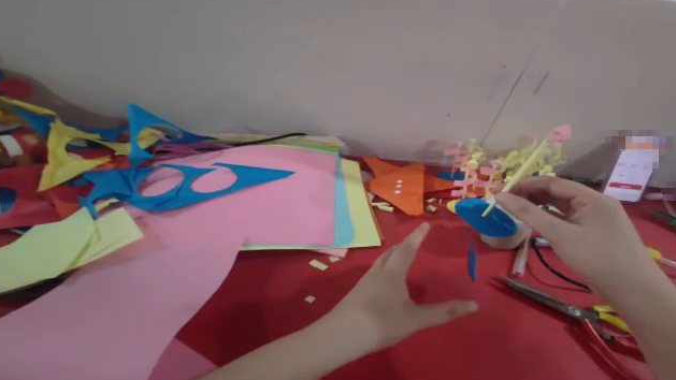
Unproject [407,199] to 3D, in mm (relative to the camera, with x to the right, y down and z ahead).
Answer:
(108, 18, 506)

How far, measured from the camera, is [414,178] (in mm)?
548

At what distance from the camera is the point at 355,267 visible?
416 millimetres

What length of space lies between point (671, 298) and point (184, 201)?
47.4 cm

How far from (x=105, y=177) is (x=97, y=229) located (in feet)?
0.411

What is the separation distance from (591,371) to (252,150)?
1.737 feet

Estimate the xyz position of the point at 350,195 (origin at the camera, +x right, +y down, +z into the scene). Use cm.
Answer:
(2.4, 0.9, 50.9)

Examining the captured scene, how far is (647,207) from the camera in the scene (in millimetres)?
521

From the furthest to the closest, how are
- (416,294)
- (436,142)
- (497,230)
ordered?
1. (436,142)
2. (416,294)
3. (497,230)

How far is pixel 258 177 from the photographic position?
490 mm

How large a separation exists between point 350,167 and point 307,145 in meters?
0.087

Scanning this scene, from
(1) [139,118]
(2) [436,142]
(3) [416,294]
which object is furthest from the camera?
(2) [436,142]

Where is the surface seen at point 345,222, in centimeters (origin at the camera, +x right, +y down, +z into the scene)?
(1.5, 5.6, 45.9)

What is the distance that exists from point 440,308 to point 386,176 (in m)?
0.333

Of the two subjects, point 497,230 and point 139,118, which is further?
point 139,118

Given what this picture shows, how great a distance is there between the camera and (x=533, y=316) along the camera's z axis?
0.335m

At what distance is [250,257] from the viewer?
0.404m

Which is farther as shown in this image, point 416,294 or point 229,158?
point 229,158

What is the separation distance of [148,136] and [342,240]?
0.407 meters

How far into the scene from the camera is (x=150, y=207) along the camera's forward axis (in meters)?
0.451

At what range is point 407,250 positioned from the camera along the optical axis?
314mm

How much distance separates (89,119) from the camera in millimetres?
634

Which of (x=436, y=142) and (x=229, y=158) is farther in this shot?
(x=436, y=142)
